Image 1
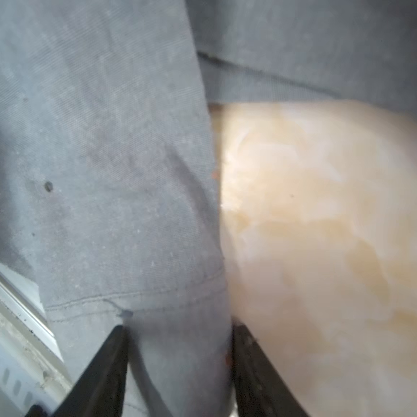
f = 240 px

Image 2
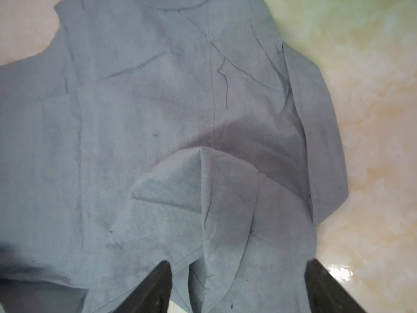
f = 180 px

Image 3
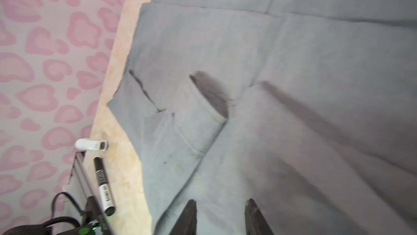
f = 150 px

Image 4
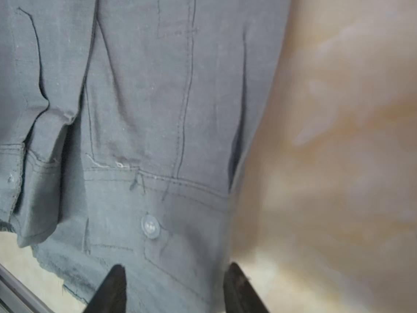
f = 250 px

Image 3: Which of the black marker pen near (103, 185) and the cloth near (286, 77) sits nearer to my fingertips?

The cloth

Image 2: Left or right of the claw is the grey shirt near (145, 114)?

Left

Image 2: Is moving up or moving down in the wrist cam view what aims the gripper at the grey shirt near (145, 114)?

Up

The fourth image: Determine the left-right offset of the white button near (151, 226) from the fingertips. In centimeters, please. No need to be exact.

Left by 1 cm

